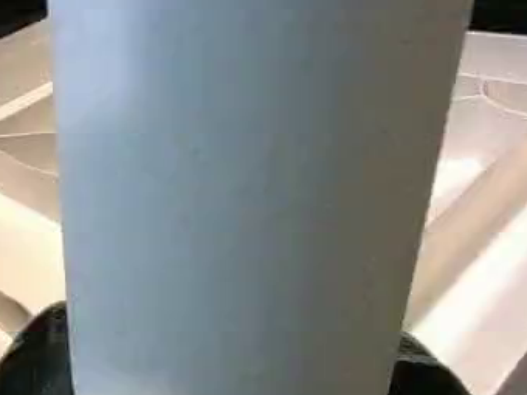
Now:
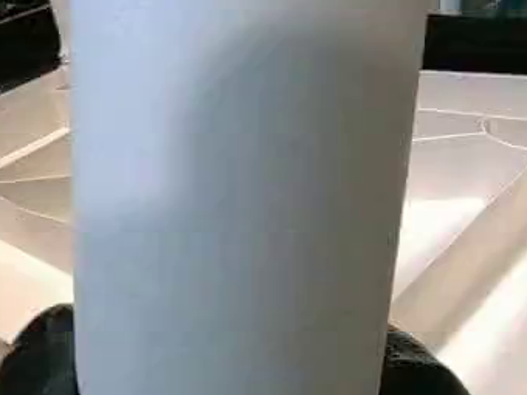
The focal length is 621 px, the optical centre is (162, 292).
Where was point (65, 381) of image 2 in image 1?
on the gripper
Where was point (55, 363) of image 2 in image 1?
on the gripper
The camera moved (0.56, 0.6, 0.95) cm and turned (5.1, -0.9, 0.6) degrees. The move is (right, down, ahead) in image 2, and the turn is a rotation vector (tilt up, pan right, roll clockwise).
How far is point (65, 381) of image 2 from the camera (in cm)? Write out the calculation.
In image 1: it moves with the camera, so can't triangulate
Depth by eye ≈ 6.8 cm
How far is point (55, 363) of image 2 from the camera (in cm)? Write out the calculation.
In image 1: it moves with the camera, so can't triangulate
Depth by eye ≈ 7.0 cm
